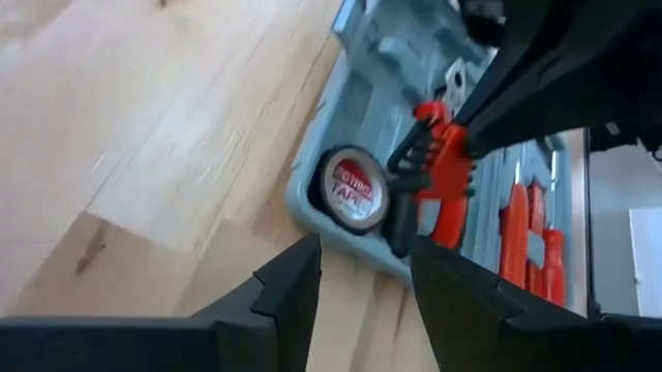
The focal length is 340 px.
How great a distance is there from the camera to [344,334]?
0.533ft

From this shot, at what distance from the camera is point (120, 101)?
125 millimetres

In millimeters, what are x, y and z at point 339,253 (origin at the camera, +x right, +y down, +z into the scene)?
(3, 33, 170)

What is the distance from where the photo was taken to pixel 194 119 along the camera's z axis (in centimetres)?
14.0

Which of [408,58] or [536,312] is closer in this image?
[536,312]

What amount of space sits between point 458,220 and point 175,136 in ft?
0.509

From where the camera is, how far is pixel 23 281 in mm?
100

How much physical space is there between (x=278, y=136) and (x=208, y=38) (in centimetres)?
5.3

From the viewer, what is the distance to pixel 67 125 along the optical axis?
0.114m

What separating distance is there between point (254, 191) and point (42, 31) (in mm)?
93

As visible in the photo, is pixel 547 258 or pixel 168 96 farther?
pixel 547 258

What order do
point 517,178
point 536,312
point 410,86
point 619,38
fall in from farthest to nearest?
point 517,178 → point 410,86 → point 619,38 → point 536,312

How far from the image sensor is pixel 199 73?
5.69 inches

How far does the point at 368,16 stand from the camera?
0.610 feet

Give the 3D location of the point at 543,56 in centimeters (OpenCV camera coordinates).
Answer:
(9.0, -5.7, 14.2)

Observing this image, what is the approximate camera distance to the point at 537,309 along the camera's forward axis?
60 mm

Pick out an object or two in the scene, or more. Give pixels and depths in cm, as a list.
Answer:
- red-orange handle (446, 169): 14.6 cm

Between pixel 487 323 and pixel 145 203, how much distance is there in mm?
118
